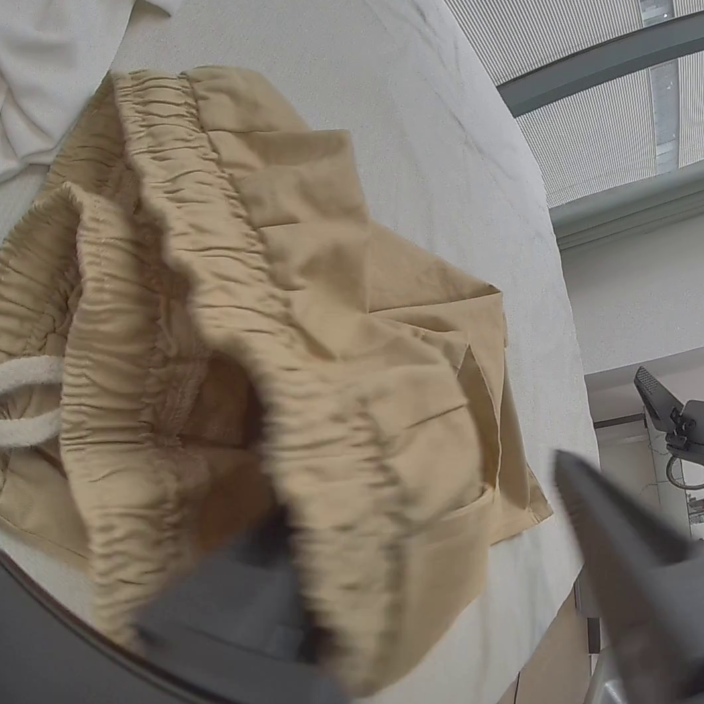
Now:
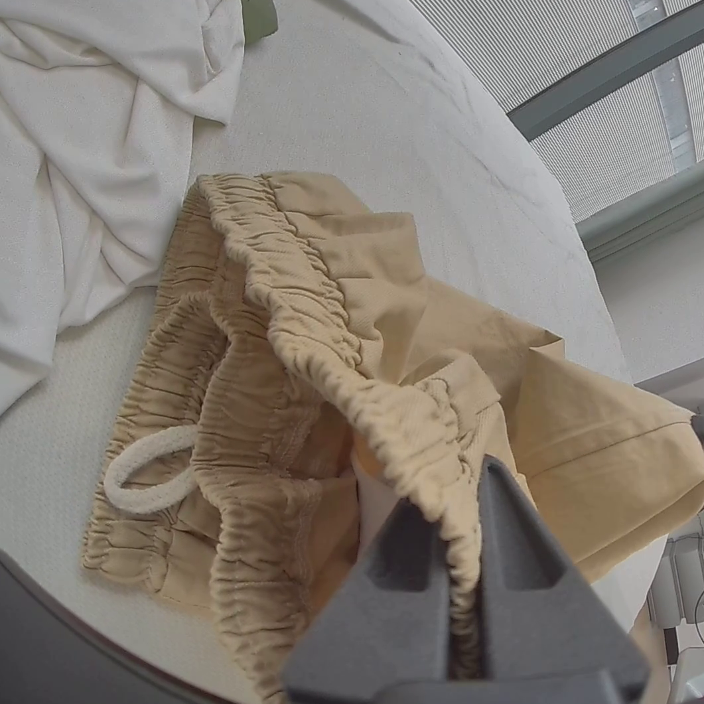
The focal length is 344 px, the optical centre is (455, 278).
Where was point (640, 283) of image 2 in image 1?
[605, 277]
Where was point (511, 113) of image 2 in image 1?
[500, 86]
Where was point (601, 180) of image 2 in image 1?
[581, 169]
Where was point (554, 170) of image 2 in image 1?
[535, 151]
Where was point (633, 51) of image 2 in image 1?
[634, 45]
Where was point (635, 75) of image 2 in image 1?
[632, 69]
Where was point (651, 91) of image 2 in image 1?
[646, 92]
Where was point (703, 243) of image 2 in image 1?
[671, 248]
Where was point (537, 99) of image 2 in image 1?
[528, 76]
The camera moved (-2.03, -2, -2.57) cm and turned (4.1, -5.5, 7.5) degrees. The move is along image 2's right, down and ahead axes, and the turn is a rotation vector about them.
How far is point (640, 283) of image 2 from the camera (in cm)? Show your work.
Match in image 1: (605, 277)
Lens distortion: too large to triangulate
Depth ≈ 189.9 cm
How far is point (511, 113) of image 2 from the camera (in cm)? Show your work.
Match in image 1: (500, 86)
Lens distortion: too large to triangulate
Depth ≈ 138.4 cm
